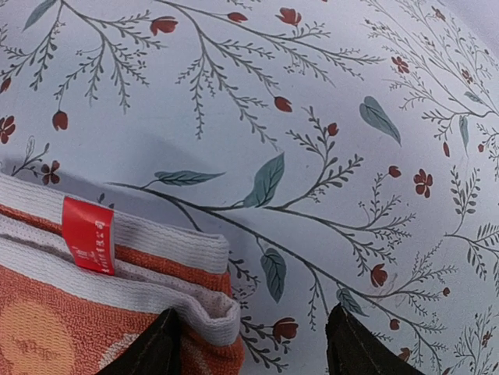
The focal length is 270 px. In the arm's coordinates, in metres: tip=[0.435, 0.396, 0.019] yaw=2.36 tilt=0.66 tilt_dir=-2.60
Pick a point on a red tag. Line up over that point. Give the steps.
Red tag: pixel (87, 223)
Spot straight below the gripper: (249, 314)
Gap right in the image ≈ -0.054 m
Gap up in the image ≈ 0.036 m
Image right, in the arm's axes = (cos(yaw), sin(yaw)) = (cos(2.36), sin(2.36)) = (-0.710, 0.704)
Image up, in the arm's axes = (-sin(yaw), cos(yaw)) = (-0.704, -0.710)
Move = gap right * image right + gap up * image up = -0.054 * (-0.710, 0.704) + 0.036 * (-0.704, -0.710) = (0.013, -0.064) m
Target = tip + move = (0.435, 0.396) + (0.013, -0.064) = (0.448, 0.332) m
Distance to move = sqrt(0.013^2 + (-0.064)^2) = 0.065 m
Already lined up (within 0.02 m)? 0.065 >= 0.02, so no
